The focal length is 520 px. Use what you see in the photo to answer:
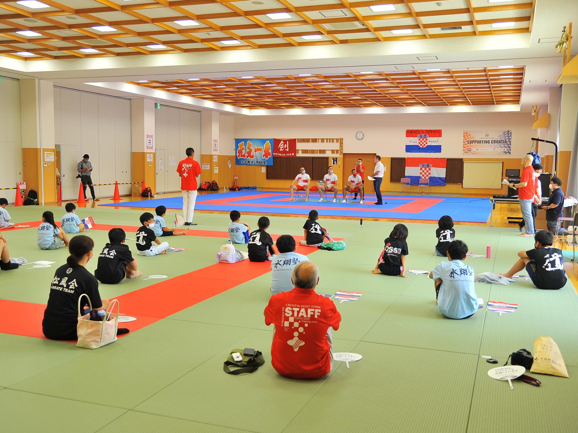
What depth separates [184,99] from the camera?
2502cm

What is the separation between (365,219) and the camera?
1584cm

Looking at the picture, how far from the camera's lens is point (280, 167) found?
31978 mm

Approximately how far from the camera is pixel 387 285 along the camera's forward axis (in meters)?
7.52

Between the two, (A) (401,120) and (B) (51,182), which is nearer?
(B) (51,182)

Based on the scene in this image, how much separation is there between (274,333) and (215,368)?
0.64 m

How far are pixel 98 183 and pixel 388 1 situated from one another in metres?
16.3

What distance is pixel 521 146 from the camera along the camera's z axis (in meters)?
27.1

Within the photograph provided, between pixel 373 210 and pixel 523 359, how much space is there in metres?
14.1

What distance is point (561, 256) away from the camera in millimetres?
7387

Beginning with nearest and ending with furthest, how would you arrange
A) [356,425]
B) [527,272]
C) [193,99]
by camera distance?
[356,425] < [527,272] < [193,99]

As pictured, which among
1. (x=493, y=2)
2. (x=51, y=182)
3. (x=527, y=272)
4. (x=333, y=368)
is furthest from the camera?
(x=51, y=182)

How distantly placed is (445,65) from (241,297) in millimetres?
11232

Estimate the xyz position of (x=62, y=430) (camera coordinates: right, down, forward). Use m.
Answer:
(-1.47, 1.39, 3.35)

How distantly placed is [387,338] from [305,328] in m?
1.57

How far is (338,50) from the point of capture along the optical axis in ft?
47.8

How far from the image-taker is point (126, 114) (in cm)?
2432

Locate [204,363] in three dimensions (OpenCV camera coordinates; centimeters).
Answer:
(-74, 129, 454)

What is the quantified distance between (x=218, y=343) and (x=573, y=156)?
44.1ft

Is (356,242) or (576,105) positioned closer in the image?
(356,242)

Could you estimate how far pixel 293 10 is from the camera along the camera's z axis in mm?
11534

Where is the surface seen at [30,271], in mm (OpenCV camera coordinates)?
(-4060, 863, 8129)

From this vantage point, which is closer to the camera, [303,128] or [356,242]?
[356,242]
